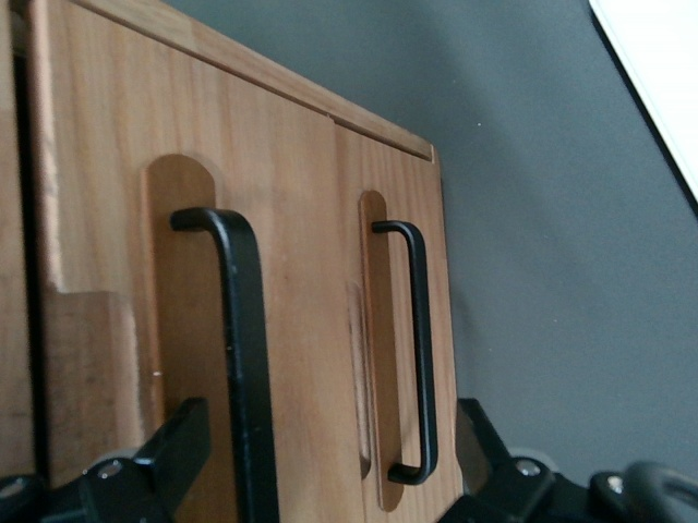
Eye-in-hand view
**The surface at (x=212, y=68) or the surface at (x=172, y=264): which one is nearer the camera?**
the surface at (x=172, y=264)

**How far is the surface at (x=43, y=201) from me, looking through this camera (centimeters)? A rough figure will do.**
approximately 12 cm

**what depth is the thin black handle @ (x=242, y=327) at
[centimeters] A rough figure will do.**
approximately 13 cm

**From where the camera sits, does the surface at (x=268, y=316) lie nearer than the surface at (x=553, y=356)?**
yes

**In this picture, how far from the camera is the surface at (x=492, y=89) (centimeters)? A rough figure will do.**
approximately 36 cm

**Tell me the distance between the camera and the surface at (x=526, y=185). [centimeters] A rough figure will do.**
approximately 35 cm

